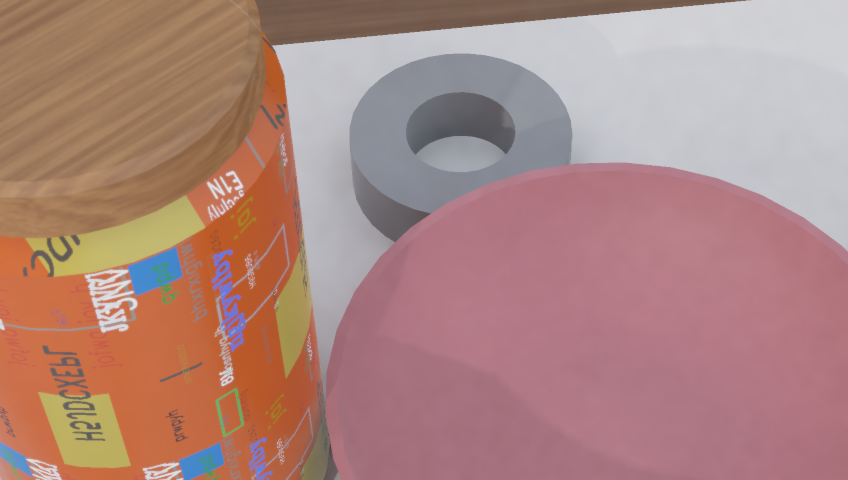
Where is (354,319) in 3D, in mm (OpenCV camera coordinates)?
(-18, 20, 405)

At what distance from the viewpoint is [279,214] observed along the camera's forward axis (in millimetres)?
322

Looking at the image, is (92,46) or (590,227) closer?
(92,46)

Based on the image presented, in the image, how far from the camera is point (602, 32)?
1.707 ft

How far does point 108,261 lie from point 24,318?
2.3 centimetres

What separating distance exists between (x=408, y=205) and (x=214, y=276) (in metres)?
0.15

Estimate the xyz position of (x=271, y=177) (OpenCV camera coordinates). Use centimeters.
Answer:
(-3.0, -1.2, 31.2)

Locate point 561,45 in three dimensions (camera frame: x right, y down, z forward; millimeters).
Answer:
(44, -63, 517)

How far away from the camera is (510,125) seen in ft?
1.55

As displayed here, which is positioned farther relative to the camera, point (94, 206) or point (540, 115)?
point (540, 115)

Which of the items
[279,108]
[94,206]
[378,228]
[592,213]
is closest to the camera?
[94,206]

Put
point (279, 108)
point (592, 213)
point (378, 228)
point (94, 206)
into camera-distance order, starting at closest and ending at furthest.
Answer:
point (94, 206), point (279, 108), point (592, 213), point (378, 228)

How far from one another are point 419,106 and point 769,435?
141 millimetres

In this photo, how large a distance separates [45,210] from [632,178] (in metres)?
0.20

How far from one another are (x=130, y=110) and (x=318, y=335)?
0.543 ft

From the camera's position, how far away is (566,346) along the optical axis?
436mm

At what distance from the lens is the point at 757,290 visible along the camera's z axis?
16.96 inches

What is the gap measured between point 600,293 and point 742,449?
5.8 cm

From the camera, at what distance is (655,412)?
422 millimetres

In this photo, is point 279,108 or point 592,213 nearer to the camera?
point 279,108

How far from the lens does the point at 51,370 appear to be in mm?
314

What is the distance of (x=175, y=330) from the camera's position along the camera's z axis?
0.31 m

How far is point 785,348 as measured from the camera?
0.42 m
